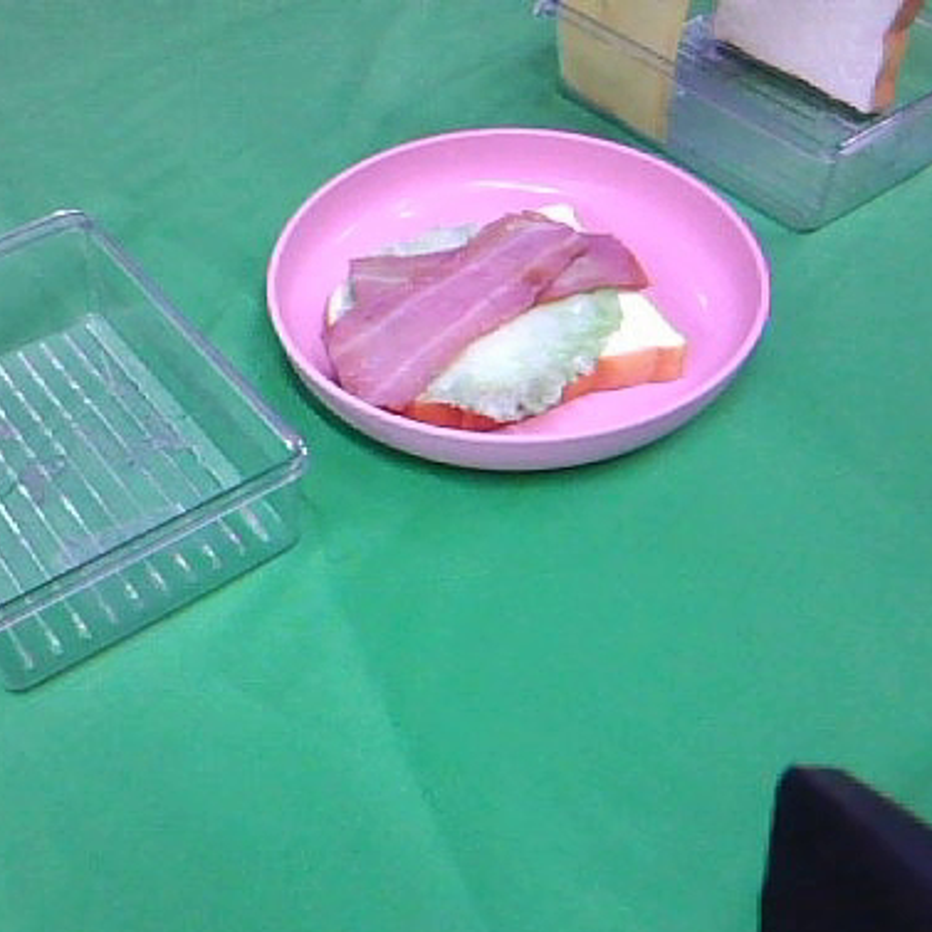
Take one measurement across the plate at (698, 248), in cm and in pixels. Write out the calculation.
Actual size ≈ 20.7 cm
Edges: (268, 299), (767, 299)
Size in pixels = 767 − 268 = 499 px
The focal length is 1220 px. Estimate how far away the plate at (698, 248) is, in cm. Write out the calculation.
Depth = focal length × actual size ÷ size in pixels = 1220 × 20.7 ÷ 499 = 50.6 cm
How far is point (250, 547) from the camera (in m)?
0.451
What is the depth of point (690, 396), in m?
0.468
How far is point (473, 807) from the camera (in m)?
0.392
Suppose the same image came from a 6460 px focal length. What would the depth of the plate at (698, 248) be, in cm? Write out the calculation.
Depth = focal length × actual size ÷ size in pixels = 6460 × 20.7 ÷ 499 = 268.0 cm
